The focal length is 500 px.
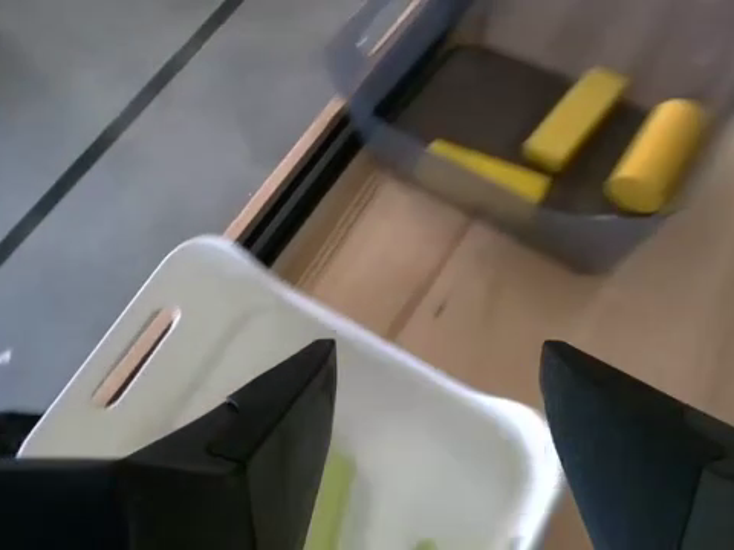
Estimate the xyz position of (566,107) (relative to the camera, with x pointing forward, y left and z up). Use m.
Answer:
(0.291, -0.121, 0.101)

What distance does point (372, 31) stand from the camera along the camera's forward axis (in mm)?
289

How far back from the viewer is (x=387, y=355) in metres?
0.24

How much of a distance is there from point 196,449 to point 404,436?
0.681 feet

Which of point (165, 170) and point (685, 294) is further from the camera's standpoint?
point (165, 170)

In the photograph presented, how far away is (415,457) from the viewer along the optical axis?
0.25 metres

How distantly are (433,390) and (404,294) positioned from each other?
6.2 cm

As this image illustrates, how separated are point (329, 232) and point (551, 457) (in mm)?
195

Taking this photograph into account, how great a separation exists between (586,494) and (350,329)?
159 millimetres

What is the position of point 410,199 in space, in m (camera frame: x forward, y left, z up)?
(0.313, -0.028, 0.048)

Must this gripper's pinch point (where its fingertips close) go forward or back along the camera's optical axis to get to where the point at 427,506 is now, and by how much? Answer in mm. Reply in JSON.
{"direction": "forward", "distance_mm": 131}

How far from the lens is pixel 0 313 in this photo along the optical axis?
148.2 cm

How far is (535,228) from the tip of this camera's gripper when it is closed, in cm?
16.8

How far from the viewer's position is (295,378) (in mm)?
84

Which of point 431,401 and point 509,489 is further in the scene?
point 431,401

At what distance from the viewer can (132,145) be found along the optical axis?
163.6 centimetres

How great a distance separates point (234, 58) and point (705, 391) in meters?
1.76

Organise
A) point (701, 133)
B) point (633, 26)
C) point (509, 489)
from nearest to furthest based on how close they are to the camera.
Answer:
point (509, 489)
point (701, 133)
point (633, 26)

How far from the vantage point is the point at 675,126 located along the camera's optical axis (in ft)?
0.85

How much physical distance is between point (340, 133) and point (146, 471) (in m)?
0.31

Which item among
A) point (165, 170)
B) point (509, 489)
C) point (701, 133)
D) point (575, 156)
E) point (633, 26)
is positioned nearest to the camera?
point (509, 489)

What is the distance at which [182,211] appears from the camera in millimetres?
1484

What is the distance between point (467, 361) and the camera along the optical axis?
0.27 metres

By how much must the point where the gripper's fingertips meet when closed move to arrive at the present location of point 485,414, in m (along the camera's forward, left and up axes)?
(0.131, -0.041, -0.049)

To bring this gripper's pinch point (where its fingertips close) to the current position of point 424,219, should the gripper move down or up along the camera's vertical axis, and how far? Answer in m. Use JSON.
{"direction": "up", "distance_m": 0.055}

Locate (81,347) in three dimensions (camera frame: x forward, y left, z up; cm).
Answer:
(138.1, 76.6, -19.6)
